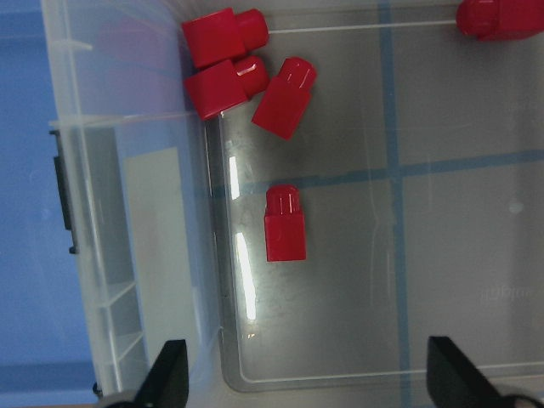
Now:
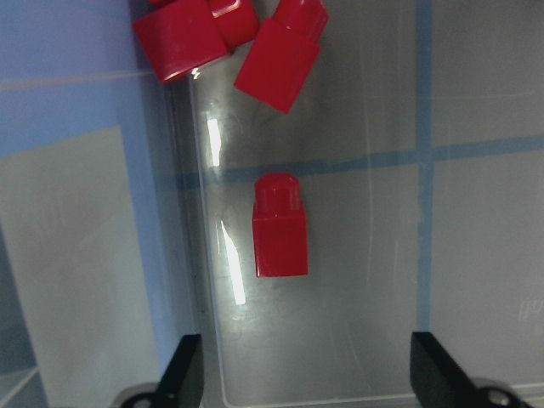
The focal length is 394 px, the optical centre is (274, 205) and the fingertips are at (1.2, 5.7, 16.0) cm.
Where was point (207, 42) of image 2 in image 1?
[233, 92]
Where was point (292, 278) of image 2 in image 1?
[295, 264]
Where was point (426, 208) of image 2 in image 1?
[398, 213]
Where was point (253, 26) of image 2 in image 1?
[265, 81]
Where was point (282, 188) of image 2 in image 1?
[286, 194]
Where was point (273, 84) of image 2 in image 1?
[278, 120]
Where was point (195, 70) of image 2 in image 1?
[222, 112]
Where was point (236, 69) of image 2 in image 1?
[253, 110]
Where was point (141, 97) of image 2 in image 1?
[187, 130]
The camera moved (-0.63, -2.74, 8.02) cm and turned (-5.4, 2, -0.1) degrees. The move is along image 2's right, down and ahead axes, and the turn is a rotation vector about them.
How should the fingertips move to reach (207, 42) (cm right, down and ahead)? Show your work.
In image 1: (233, 92)
Lens distortion: small
Corrected for the turn = (233, 92) rotated by (5.4, -2, 0.1) degrees = (218, 50)
Parallax in x = 218 - 207 = 11 px
Pixels from centre = 218 - 274 = -56 px
Depth = (focal length * move right - pixels from centre * move ahead) / parallax = (394 * (-0.63) - (-56) * 8.02) / 11 = (-248.22 - (-449.12)) / 11 = 200.9 / 11 = 18.3 cm
Right of the camera = (x - centre x) * depth / focal length = (207 - 274) * 18.3 / 394 = -3.1 cm
Down from the camera = (y - centre y) * depth / focal length = (42 - 205) * 18.3 / 394 = -7.6 cm
Offset = (right, down, depth) - fingertips = (-3.1, -7.6, 18.3) - (1.2, 5.7, 16.0) = (-4.3, -13.3, 2.3) cm
Would closing now pinch that exact spot? no
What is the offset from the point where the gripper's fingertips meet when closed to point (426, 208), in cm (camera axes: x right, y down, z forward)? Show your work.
In image 1: (398, 213)
Lens distortion: small
Corrected for the turn = (398, 213) rotated by (5.4, -2, 0.1) degrees = (383, 176)
Parallax in x = 383 - 426 = -43 px
Pixels from centre = 383 - 274 = 109 px
Depth = (focal length * move right - pixels from centre * move ahead) / parallax = (394 * (-0.63) - 109 * 8.02) / (-43) = (-248.22 - 874.18) / (-43) = -1122.4 / (-43) = 26.1 cm
Right of the camera = (x - centre x) * depth / focal length = (426 - 274) * 26.1 / 394 = 10.1 cm
Down from the camera = (y - centre y) * depth / focal length = (208 - 205) * 26.1 / 394 = 0.2 cm
Offset = (right, down, depth) - fingertips = (10.1, 0.2, 26.1) - (1.2, 5.7, 16.0) = (8.9, -5.5, 10.1) cm
Would closing now pinch that exact spot? no
